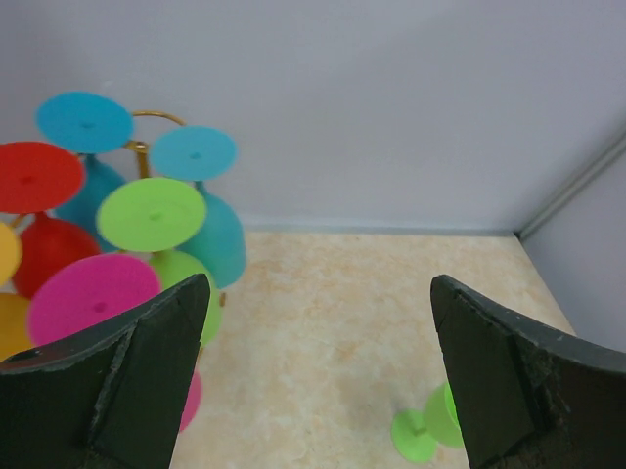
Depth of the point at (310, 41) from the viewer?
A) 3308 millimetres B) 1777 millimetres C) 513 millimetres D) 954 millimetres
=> C) 513 millimetres
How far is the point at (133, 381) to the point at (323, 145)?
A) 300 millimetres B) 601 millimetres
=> B) 601 millimetres
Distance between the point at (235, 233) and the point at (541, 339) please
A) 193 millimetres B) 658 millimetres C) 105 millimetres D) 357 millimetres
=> D) 357 millimetres
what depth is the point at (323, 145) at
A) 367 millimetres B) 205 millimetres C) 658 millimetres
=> C) 658 millimetres
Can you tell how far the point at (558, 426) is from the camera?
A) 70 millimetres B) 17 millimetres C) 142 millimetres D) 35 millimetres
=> A) 70 millimetres
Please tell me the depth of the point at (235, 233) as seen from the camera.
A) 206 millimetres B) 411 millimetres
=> B) 411 millimetres
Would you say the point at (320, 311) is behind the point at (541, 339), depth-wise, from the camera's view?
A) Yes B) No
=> A) Yes
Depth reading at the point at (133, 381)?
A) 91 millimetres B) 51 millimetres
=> A) 91 millimetres
